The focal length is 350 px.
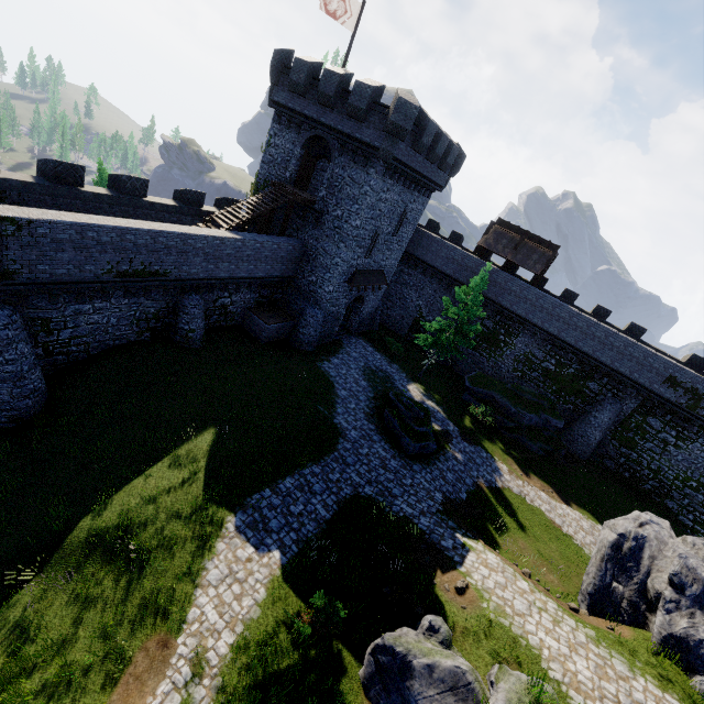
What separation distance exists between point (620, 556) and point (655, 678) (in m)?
3.89

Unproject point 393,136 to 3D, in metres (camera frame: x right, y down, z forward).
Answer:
(2.42, -12.61, 20.64)

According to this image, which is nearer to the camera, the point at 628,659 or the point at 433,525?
the point at 628,659

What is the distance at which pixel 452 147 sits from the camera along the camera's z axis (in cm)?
2564

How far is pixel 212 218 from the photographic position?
2097 centimetres

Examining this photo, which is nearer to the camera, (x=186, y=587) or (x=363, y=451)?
(x=186, y=587)

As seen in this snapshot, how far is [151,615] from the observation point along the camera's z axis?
10.6m

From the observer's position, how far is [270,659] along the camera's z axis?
10.1 meters

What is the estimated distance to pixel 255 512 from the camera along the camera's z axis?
1399cm

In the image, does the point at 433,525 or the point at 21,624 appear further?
the point at 433,525

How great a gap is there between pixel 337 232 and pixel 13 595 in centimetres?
2266

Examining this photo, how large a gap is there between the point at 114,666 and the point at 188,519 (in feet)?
13.6

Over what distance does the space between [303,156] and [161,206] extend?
1039 centimetres

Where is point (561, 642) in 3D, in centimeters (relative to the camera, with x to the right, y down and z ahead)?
(656, 911, 1102)

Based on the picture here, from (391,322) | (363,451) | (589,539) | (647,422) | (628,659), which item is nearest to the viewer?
(628,659)

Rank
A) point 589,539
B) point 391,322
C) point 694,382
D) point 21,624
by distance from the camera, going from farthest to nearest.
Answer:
point 391,322 → point 694,382 → point 589,539 → point 21,624

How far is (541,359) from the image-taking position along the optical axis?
31812 mm

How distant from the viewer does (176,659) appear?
9656 mm

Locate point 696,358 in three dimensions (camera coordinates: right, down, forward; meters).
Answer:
(28.50, 0.50, 29.09)

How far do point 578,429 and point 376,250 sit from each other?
23.0 meters

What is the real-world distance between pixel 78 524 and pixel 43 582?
1.87 m

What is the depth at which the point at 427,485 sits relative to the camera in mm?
18578

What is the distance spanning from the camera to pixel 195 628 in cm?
1034
